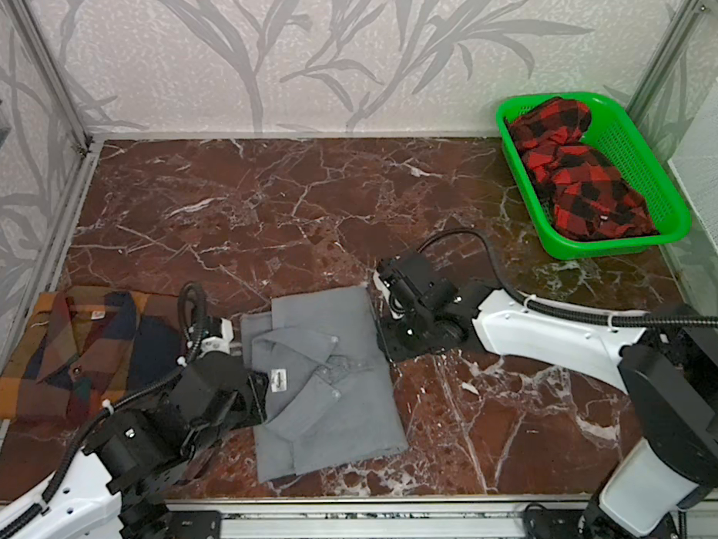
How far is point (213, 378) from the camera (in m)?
0.607
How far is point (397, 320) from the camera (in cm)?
82.4
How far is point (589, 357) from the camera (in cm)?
52.9
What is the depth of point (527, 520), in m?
0.769
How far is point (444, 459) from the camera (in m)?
0.829
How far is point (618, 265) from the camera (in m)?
1.045
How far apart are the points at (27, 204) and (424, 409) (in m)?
0.816
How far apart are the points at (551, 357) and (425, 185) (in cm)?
61.4
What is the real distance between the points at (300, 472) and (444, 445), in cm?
22.0
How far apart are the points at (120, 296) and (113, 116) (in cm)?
47.8
